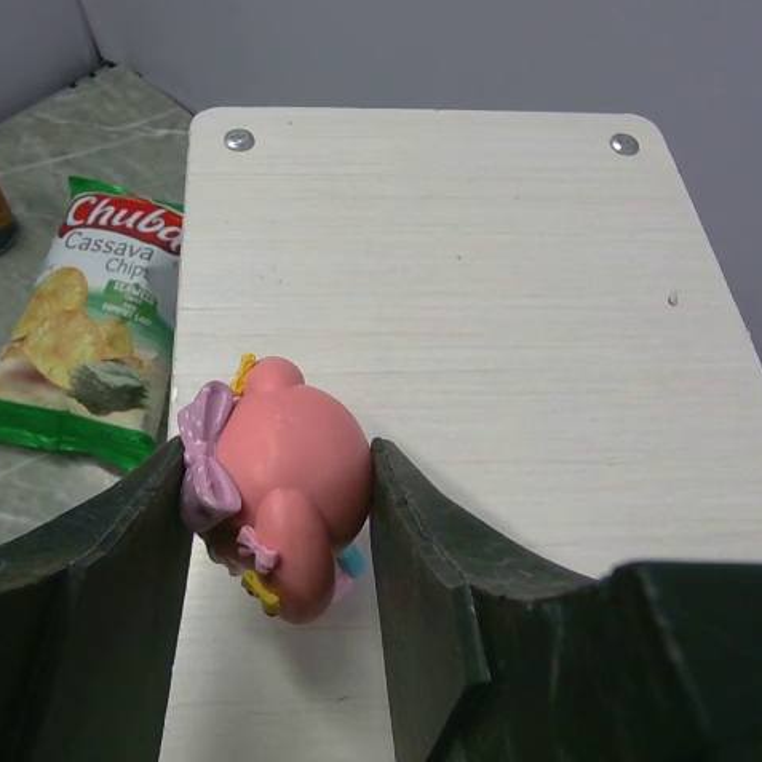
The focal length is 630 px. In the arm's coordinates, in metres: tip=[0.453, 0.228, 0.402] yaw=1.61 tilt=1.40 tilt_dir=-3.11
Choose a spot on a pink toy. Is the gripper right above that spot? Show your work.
Pink toy: at (280, 473)
Where the gripper would land: (281, 453)
Offset right in the image ≈ -0.001 m
Offset up in the image ≈ -0.013 m
Image right, in the arm's axes = (cos(yaw), sin(yaw)) = (cos(1.61), sin(1.61)) = (-0.039, 0.999)
Image up, in the arm's axes = (-sin(yaw), cos(yaw)) = (-0.999, -0.039)
Move = offset right * image right + offset up * image up = -0.001 * (-0.039, 0.999) + (-0.013) * (-0.999, -0.039) = (0.013, 0.000) m
New position = tip + move = (0.453, 0.228) + (0.013, 0.000) = (0.466, 0.228) m
Distance to move = sqrt(0.013^2 + 0.000^2) = 0.013 m
Lined up (within 0.02 m)? 0.013 < 0.02, so yes
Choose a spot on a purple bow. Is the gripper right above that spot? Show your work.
Purple bow: at (213, 499)
Where the gripper would land: (281, 453)
Offset right in the image ≈ -0.014 m
Offset up in the image ≈ -0.018 m
Image right, in the arm's axes = (cos(yaw), sin(yaw)) = (cos(1.61), sin(1.61)) = (-0.039, 0.999)
Image up, in the arm's axes = (-sin(yaw), cos(yaw)) = (-0.999, -0.039)
Move = offset right * image right + offset up * image up = -0.014 * (-0.039, 0.999) + (-0.018) * (-0.999, -0.039) = (0.019, -0.013) m
New position = tip + move = (0.453, 0.228) + (0.019, -0.013) = (0.472, 0.215) m
Distance to move = sqrt(0.019^2 + (-0.013)^2) = 0.023 m
Lined up (within 0.02 m)? 0.023 >= 0.02, so no
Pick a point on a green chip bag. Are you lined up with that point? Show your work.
Green chip bag: at (77, 385)
Where the gripper would land: (281, 453)
Offset right in the image ≈ -0.165 m
Offset up in the image ≈ 0.185 m
Image right, in the arm's axes = (cos(yaw), sin(yaw)) = (cos(1.61), sin(1.61)) = (-0.039, 0.999)
Image up, in the arm's axes = (-sin(yaw), cos(yaw)) = (-0.999, -0.039)
Move = offset right * image right + offset up * image up = -0.165 * (-0.039, 0.999) + 0.185 * (-0.999, -0.039) = (-0.178, -0.172) m
New position = tip + move = (0.453, 0.228) + (-0.178, -0.172) = (0.275, 0.056) m
Distance to move = sqrt((-0.178)^2 + (-0.172)^2) = 0.248 m
Lined up (within 0.02 m)? 0.248 >= 0.02, so no
